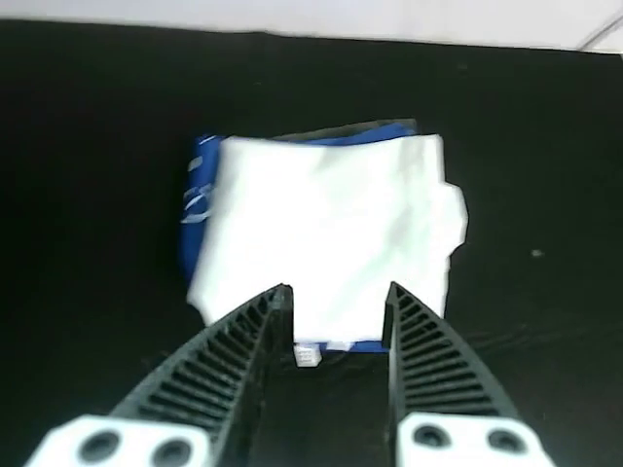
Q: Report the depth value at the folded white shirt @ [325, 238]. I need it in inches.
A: Roughly 11.7 inches.
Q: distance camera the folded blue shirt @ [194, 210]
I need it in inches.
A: Roughly 12.2 inches.
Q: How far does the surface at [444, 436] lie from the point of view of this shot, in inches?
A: Roughly 3.0 inches.
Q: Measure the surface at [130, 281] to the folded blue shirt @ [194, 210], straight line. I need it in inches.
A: Roughly 3.0 inches.
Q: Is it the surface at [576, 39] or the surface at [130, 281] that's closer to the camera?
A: The surface at [130, 281].
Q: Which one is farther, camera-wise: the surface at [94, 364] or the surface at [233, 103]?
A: The surface at [233, 103].
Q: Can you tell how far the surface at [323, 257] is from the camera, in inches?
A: Roughly 11.5 inches.
